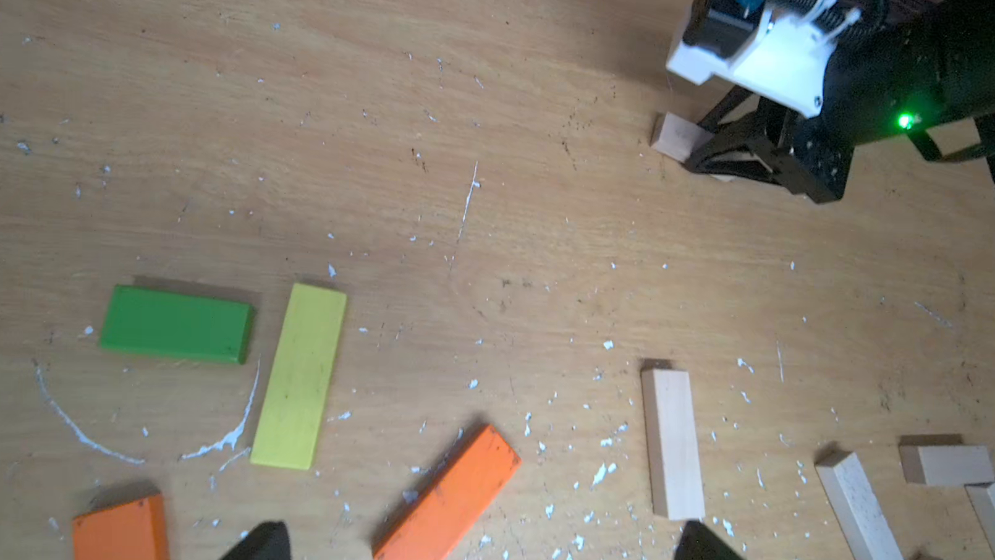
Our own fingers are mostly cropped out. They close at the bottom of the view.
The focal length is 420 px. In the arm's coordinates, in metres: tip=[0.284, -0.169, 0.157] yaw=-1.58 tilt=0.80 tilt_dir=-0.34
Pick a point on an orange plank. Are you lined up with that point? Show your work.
Orange plank: at (423, 539)
Spot straight below the gripper: (384, 479)
Offset right in the picture ≈ 0.019 m
Offset up in the picture ≈ -0.027 m
Picture right, in the arm's axes = (cos(yaw), sin(yaw)) = (cos(-1.58), sin(-1.58)) = (-0.009, -1.000)
Picture up, in the arm's axes = (-sin(yaw), cos(yaw)) = (1.000, -0.009)
Move = offset right × picture right + offset up × picture up = 0.019 × (-0.009, -1.000) + (-0.027) × (1.000, -0.009) = (-0.027, -0.019) m
Goal = tip + move = (0.284, -0.169) + (-0.027, -0.019) = (0.257, -0.188) m
Distance to move = √((-0.027)² + (-0.019)²) = 0.033 m
Lined up (within 0.02 m)? 0.033 ≥ 0.02, so no
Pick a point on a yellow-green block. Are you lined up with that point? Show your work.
Yellow-green block: at (282, 446)
Spot straight below the gripper: (384, 479)
Offset right in the picture ≈ -0.053 m
Offset up in the picture ≈ 0.017 m
Picture right, in the arm's axes = (cos(yaw), sin(yaw)) = (cos(-1.58), sin(-1.58)) = (-0.009, -1.000)
Picture up, in the arm's axes = (-sin(yaw), cos(yaw)) = (1.000, -0.009)
Move = offset right × picture right + offset up × picture up = -0.053 × (-0.009, -1.000) + 0.017 × (1.000, -0.009) = (0.017, 0.053) m
Goal = tip + move = (0.284, -0.169) + (0.017, 0.053) = (0.301, -0.116) m
Distance to move = √(0.017² + 0.053²) = 0.056 m
Lined up (within 0.02 m)? 0.056 ≥ 0.02, so no
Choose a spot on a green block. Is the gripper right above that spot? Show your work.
Green block: at (171, 325)
Spot straight below the gripper: (384, 479)
Offset right in the picture ≈ -0.111 m
Offset up in the picture ≈ 0.071 m
Picture right, in the arm's axes = (cos(yaw), sin(yaw)) = (cos(-1.58), sin(-1.58)) = (-0.009, -1.000)
Picture up, in the arm's axes = (-sin(yaw), cos(yaw)) = (1.000, -0.009)
Move = offset right × picture right + offset up × picture up = -0.111 × (-0.009, -1.000) + 0.071 × (1.000, -0.009) = (0.072, 0.110) m
Goal = tip + move = (0.284, -0.169) + (0.072, 0.110) = (0.356, -0.059) m
Distance to move = √(0.072² + 0.110²) = 0.131 m
Lined up (within 0.02 m)? 0.131 ≥ 0.02, so no
